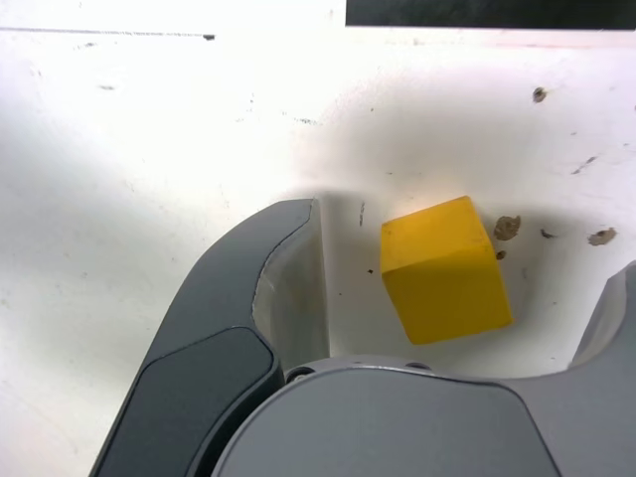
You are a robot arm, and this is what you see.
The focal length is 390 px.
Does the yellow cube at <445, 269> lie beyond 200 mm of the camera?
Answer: No.
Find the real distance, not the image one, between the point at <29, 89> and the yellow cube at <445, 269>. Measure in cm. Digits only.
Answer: 19.3
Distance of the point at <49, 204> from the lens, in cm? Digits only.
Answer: 20.0
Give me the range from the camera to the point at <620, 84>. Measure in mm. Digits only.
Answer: 137
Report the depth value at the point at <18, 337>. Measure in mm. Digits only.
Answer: 260
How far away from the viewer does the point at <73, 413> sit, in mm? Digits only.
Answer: 298
